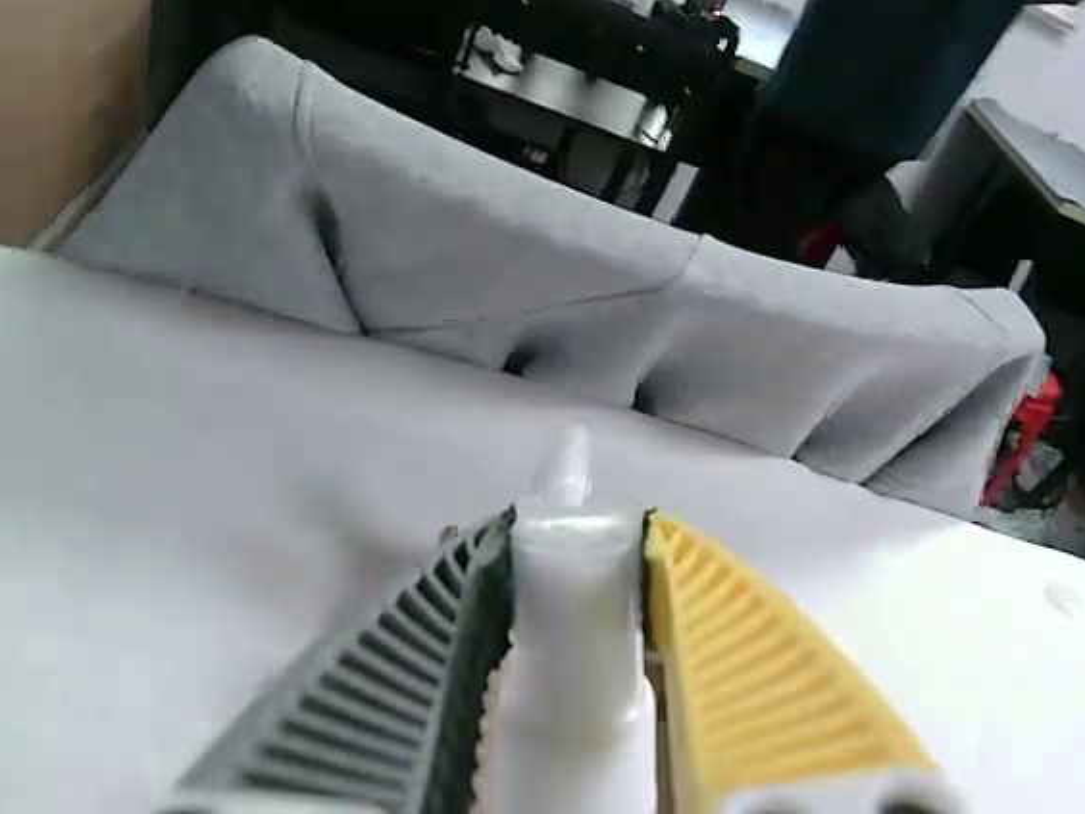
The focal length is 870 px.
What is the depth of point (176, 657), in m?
0.36
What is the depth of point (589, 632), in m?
0.12
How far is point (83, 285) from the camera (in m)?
0.49
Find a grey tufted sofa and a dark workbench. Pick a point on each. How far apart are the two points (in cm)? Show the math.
Grey tufted sofa: at (576, 316), depth ≈ 47.8 cm
Dark workbench: at (556, 25), depth ≈ 124.5 cm
Offset in the image plane ≈ 45.4 cm
Depth offset = 124.5 − 47.8 = 76.7 cm
Total distance = √(offset in the image plane² + depth offset²) = √(45.4² + 76.7²) = 89.1 cm
